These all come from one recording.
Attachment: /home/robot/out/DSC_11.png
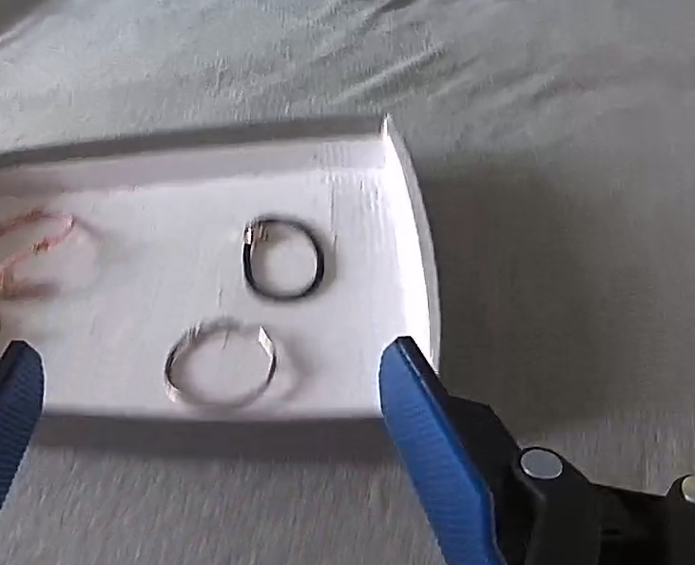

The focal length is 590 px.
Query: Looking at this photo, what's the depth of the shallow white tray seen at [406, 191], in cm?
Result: Its depth is about 27.8 cm.
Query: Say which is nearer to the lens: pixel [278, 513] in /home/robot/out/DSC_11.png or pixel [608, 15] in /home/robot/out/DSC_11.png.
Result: Pixel [278, 513] in /home/robot/out/DSC_11.png, by the look of it.
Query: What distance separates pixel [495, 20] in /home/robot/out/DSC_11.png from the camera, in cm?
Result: Approximately 51.1 cm.
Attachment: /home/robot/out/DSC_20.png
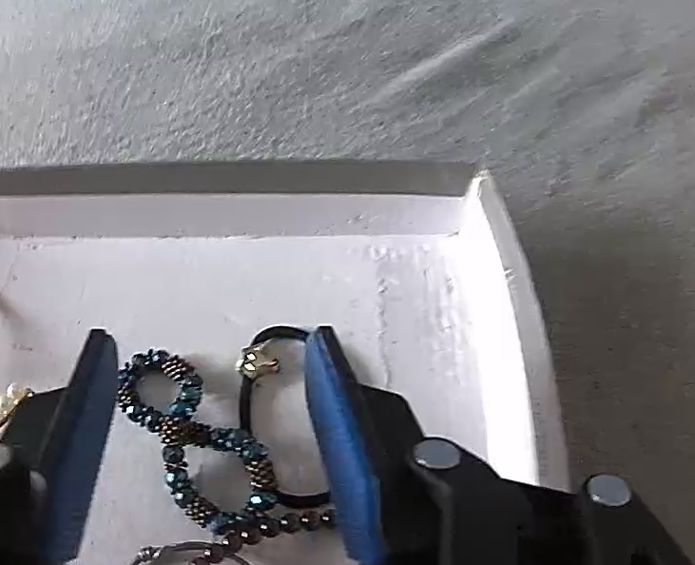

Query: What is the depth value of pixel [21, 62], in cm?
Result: 31.3 cm or so.
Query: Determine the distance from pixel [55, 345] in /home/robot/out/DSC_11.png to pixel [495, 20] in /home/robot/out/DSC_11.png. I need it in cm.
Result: The distance is about 47.5 cm.
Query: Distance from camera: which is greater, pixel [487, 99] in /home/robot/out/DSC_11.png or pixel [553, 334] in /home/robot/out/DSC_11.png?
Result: Probably pixel [487, 99] in /home/robot/out/DSC_11.png.
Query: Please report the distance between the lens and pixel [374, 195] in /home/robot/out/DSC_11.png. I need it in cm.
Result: 32.2 cm.
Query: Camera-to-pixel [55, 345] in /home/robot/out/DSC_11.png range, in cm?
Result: Pixel [55, 345] in /home/robot/out/DSC_11.png sits about 25.6 cm away.
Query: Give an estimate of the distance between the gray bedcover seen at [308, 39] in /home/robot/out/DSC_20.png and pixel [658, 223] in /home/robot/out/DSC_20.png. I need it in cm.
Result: I'd say 21.8 cm.
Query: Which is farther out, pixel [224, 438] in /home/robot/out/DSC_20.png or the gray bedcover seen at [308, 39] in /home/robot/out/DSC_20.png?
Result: The gray bedcover seen at [308, 39] in /home/robot/out/DSC_20.png, by depth.
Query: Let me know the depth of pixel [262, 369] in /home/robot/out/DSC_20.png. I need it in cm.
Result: About 18.5 cm from the camera.
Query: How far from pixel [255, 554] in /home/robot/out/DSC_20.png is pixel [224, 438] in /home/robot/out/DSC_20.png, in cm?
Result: About 3.7 cm apart.
